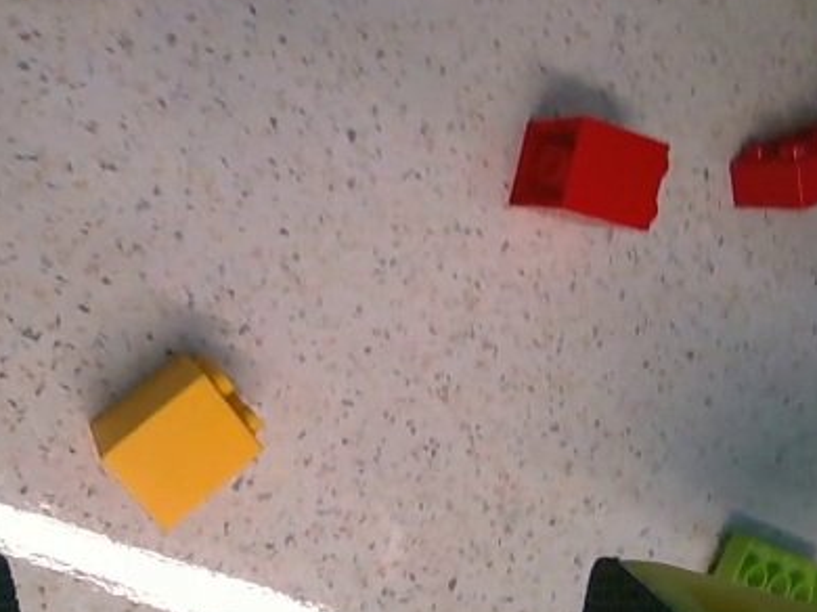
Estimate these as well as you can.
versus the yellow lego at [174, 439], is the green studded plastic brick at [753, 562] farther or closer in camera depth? farther
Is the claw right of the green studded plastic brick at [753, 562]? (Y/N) N
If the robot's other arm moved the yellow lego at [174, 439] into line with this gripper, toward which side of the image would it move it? right
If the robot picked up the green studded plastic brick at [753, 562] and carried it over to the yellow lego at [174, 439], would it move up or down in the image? up
